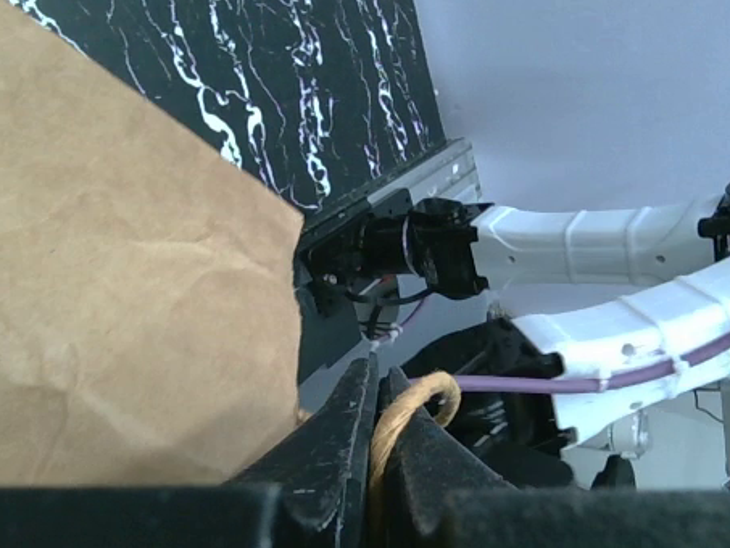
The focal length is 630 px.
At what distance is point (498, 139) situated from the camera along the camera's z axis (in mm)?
841

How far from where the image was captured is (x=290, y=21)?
1.900 ft

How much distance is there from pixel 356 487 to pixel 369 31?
2.209ft

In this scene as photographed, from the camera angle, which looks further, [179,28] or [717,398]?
[717,398]

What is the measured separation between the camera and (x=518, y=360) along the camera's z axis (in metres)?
0.325

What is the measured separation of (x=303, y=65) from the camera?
0.592 meters

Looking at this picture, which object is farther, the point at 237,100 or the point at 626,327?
the point at 237,100

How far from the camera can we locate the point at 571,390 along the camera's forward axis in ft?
1.045

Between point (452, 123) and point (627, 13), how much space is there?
0.251 metres

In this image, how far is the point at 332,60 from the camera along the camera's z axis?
629 millimetres

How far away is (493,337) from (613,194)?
0.531 m

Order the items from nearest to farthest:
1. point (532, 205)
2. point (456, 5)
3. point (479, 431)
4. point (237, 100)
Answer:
point (479, 431) < point (237, 100) < point (456, 5) < point (532, 205)

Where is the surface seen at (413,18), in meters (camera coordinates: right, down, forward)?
(0.059, -0.309, 0.768)

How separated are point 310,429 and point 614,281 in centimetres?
43.6

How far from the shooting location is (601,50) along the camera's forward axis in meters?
0.722

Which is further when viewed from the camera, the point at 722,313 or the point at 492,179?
the point at 492,179

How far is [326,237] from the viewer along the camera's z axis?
59.1 cm

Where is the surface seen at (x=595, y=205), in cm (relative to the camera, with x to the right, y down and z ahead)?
(30.0, -8.9, 81.3)

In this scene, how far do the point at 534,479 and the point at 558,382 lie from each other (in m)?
0.069

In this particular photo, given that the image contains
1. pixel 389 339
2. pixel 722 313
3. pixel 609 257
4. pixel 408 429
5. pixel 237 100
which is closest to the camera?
pixel 408 429

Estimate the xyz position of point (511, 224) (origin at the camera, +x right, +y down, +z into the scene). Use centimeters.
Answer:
(12.4, -4.1, 52.9)

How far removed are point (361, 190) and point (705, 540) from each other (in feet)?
2.098

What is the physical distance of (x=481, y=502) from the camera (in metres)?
0.032
